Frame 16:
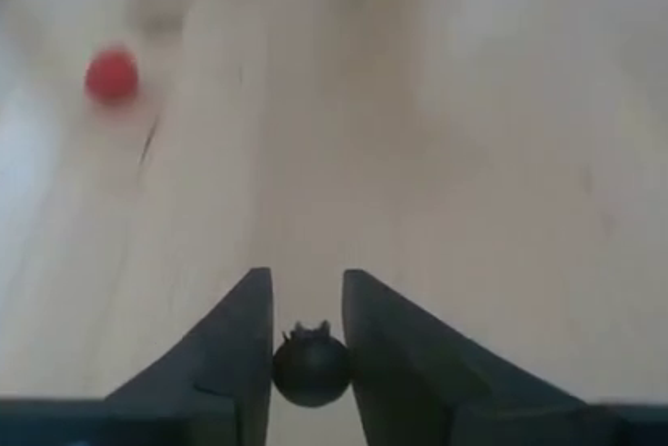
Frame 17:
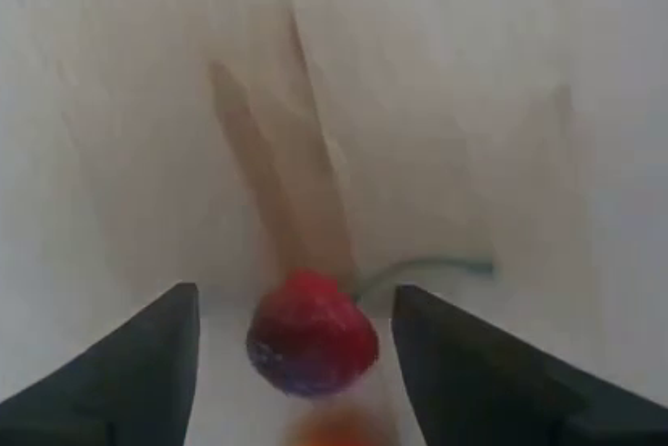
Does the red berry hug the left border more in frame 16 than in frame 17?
yes
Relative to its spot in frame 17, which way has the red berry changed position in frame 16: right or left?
left
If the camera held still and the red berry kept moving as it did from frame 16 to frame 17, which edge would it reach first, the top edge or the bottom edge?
the bottom edge
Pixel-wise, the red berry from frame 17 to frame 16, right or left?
left
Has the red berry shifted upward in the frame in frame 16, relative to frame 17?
yes
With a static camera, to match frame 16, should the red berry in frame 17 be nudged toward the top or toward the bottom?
toward the top
